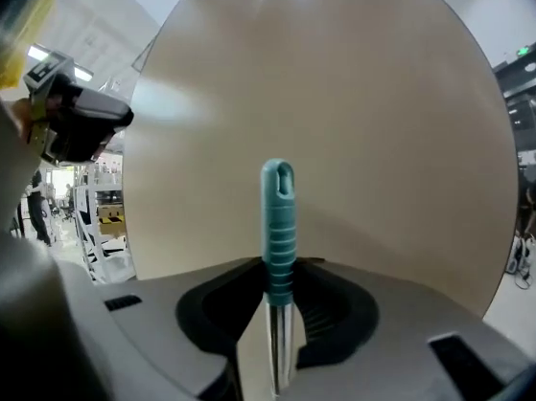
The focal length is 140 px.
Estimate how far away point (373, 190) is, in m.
0.154
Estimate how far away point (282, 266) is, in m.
0.090
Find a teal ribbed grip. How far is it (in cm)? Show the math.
Pixel: (272, 249)
Edge pixels: (262, 232), (295, 232)
Span in pixels = 295 - 262 = 33 px
Actual span ≈ 2.1 cm
Distance = focal length · actual span / span in pixels = 140 · 2.1 / 33 = 8.9 cm
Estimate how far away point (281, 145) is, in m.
0.173
